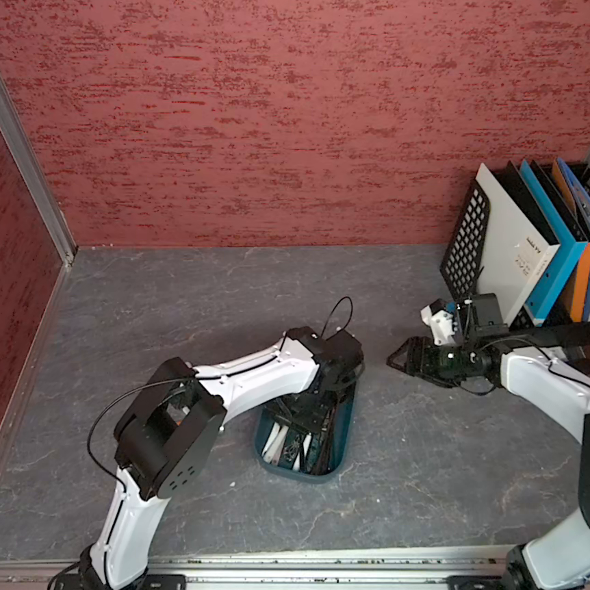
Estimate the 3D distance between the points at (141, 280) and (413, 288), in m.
0.641
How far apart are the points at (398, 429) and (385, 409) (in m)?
0.047
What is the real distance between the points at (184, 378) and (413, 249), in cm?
85.1
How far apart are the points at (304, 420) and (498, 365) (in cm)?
31.3
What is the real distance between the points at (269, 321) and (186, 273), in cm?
24.7
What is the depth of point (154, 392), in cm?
53.8
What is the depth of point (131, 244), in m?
1.269
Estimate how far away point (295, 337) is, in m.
0.679
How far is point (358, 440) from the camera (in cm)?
92.7
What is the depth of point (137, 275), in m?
1.181
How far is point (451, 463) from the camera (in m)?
0.900
